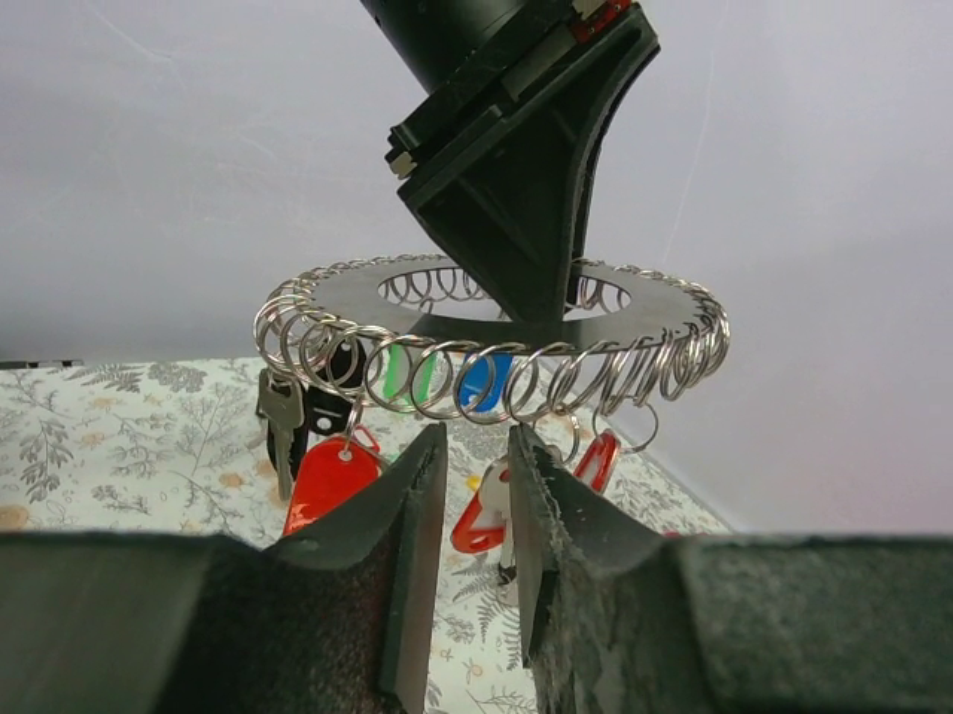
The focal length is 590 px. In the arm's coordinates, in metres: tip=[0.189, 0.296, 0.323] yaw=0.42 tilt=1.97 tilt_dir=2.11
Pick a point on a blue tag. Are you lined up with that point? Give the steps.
Blue tag: at (481, 380)
Spot straight below the gripper: (479, 436)
Offset right in the image ≈ -0.004 m
Offset up in the image ≈ 0.000 m
Image right, in the arm's axes = (cos(yaw), sin(yaw)) = (cos(0.42), sin(0.42)) = (0.913, 0.408)
Image up, in the arm's axes = (-sin(yaw), cos(yaw)) = (-0.408, 0.913)
Move = offset right · image right + offset up · image up = -0.004 · (0.913, 0.408) + 0.000 · (-0.408, 0.913) = (-0.004, -0.002) m
Goal = tip + move = (0.189, 0.296) + (-0.004, -0.002) = (0.185, 0.294) m
Distance to move = √((-0.004)² + (-0.002)²) = 0.004 m
Lined up (within 0.02 m)? 0.004 < 0.02, so yes
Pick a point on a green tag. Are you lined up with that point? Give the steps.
Green tag: at (395, 377)
Spot straight below the gripper: (479, 436)
Offset right in the image ≈ -0.024 m
Offset up in the image ≈ 0.004 m
Image right, in the arm's axes = (cos(yaw), sin(yaw)) = (cos(0.42), sin(0.42)) = (0.913, 0.408)
Image up, in the arm's axes = (-sin(yaw), cos(yaw)) = (-0.408, 0.913)
Move = offset right · image right + offset up · image up = -0.024 · (0.913, 0.408) + 0.004 · (-0.408, 0.913) = (-0.024, -0.006) m
Goal = tip + move = (0.189, 0.296) + (-0.024, -0.006) = (0.165, 0.290) m
Distance to move = √((-0.024)² + (-0.006)²) = 0.025 m
Lined up (within 0.02 m)? 0.025 ≥ 0.02, so no
